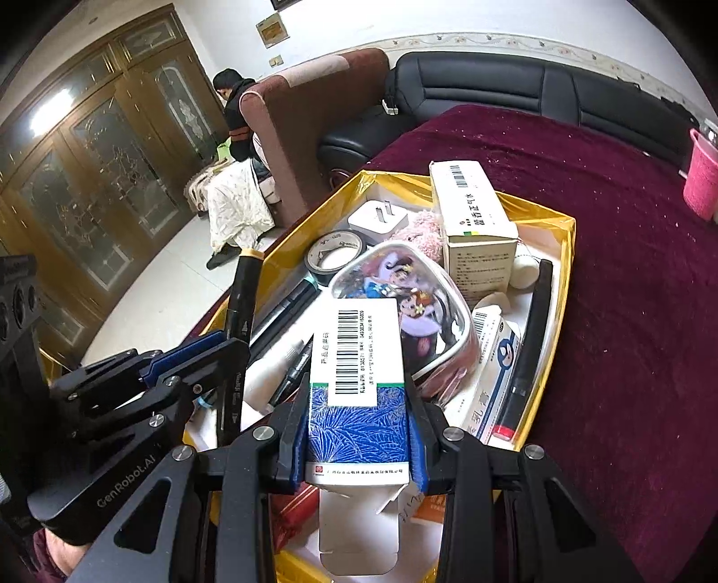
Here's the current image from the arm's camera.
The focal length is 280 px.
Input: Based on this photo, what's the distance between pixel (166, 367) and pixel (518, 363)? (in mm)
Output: Approximately 204 mm.
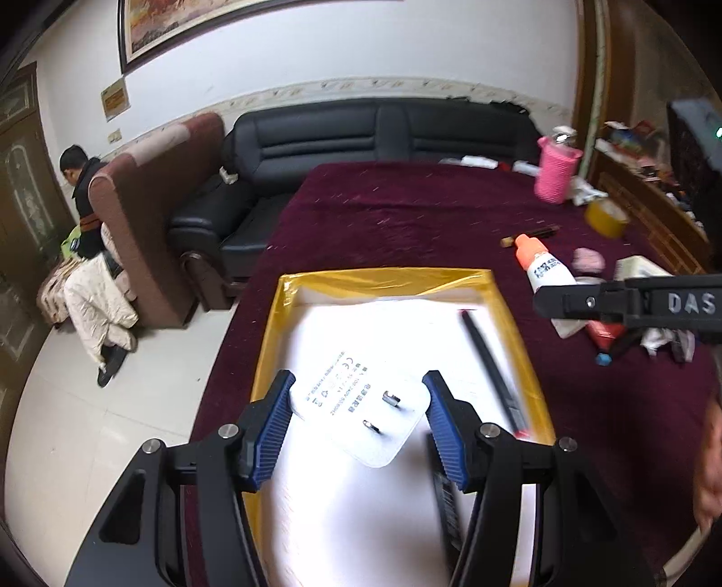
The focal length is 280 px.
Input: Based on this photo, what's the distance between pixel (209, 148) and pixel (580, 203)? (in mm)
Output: Approximately 1689 mm.
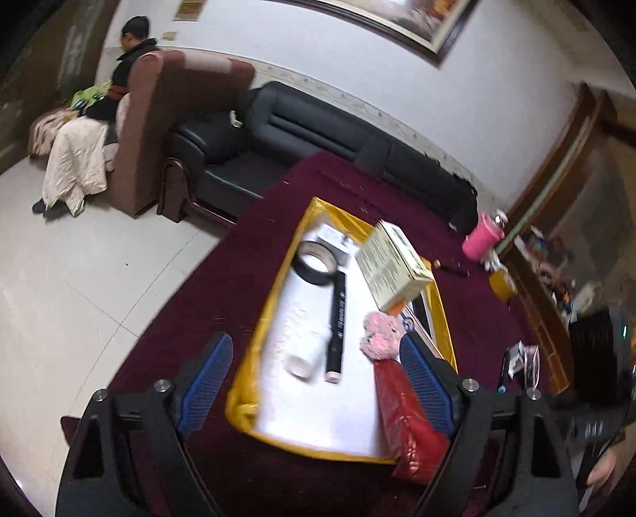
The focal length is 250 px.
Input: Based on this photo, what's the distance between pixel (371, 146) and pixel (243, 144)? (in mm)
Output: Approximately 789 mm.
